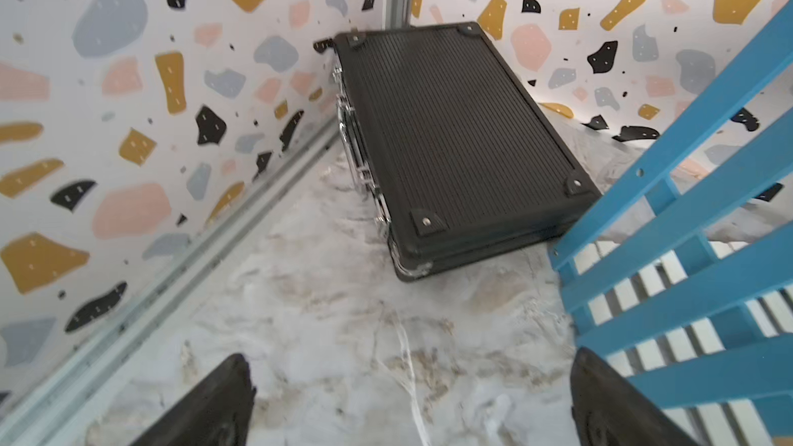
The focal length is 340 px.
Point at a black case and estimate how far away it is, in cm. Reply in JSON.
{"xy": [456, 154], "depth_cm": 32.7}
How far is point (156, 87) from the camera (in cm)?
28.0
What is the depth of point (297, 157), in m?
0.417
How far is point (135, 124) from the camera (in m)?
0.278
